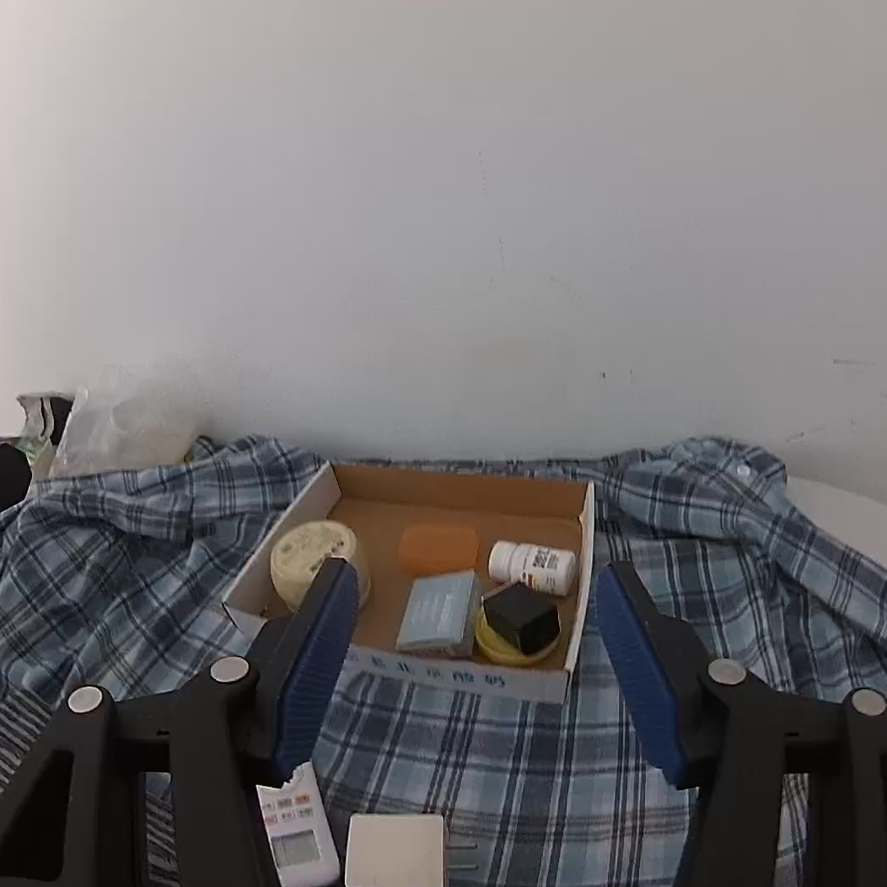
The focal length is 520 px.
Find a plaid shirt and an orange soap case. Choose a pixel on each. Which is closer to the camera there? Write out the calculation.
Plaid shirt: at (812, 590), depth ≈ 29.3 cm
Orange soap case: at (438, 545), depth ≈ 39.4 cm
Comparison: 29.3 < 39.4
Answer: plaid shirt
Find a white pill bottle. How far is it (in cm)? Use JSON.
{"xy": [531, 567], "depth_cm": 35.0}
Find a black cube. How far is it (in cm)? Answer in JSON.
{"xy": [521, 620], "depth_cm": 29.6}
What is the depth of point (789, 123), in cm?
31.5
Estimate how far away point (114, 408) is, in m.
0.456
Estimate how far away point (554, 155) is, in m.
0.373
